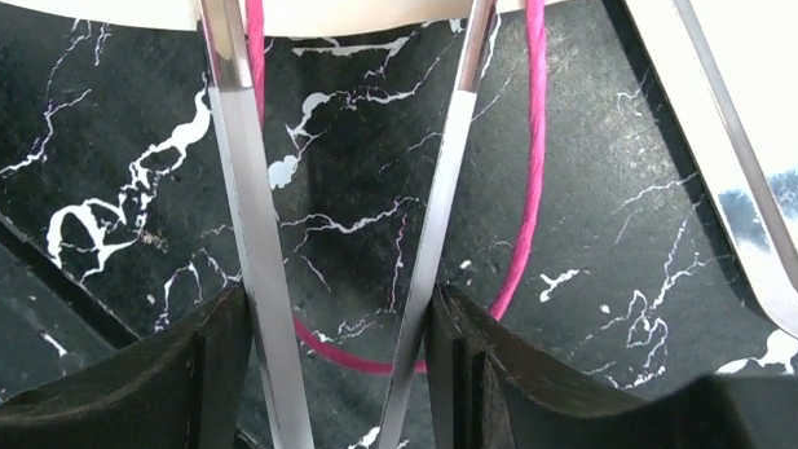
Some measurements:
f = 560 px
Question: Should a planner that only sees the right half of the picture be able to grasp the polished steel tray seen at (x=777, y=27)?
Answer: yes

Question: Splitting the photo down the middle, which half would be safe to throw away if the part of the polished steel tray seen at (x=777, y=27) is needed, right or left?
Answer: left

